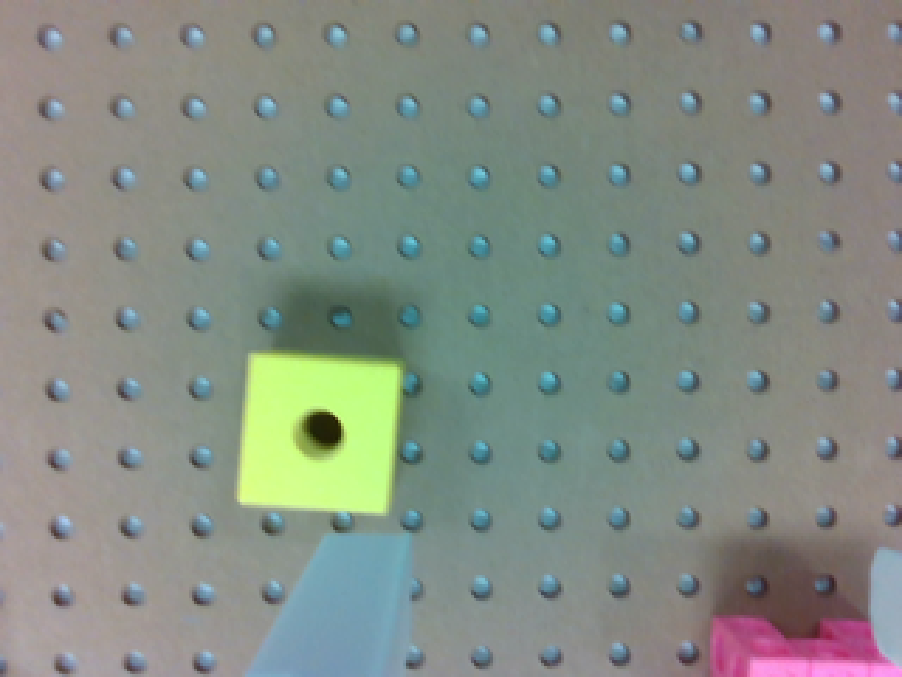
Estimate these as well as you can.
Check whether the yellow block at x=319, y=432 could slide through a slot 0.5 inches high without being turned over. Nope
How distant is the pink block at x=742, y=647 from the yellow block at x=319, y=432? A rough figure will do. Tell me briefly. 6 inches or so.
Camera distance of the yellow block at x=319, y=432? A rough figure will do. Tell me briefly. Roughly 12 inches.
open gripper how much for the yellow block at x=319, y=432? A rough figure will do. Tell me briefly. 2 inches or so.
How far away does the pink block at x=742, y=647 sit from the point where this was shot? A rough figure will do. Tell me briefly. About 11 inches from the camera.
